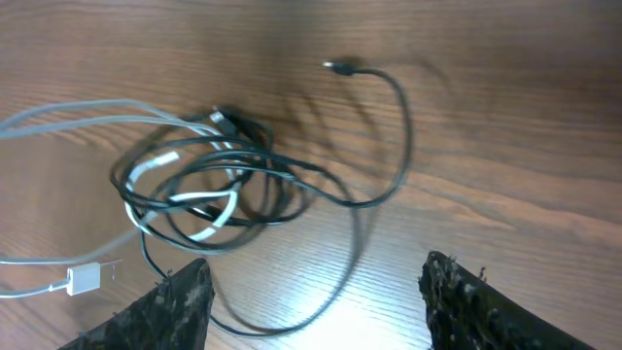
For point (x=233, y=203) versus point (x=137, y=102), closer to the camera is point (x=233, y=203).
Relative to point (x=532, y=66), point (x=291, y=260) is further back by 5.8 centimetres.
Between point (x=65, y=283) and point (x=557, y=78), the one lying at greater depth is point (x=65, y=283).
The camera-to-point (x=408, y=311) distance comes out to 26.3 centimetres.
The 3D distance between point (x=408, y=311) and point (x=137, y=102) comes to 39.6 centimetres.
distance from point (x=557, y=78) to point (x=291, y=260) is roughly 27.0 centimetres
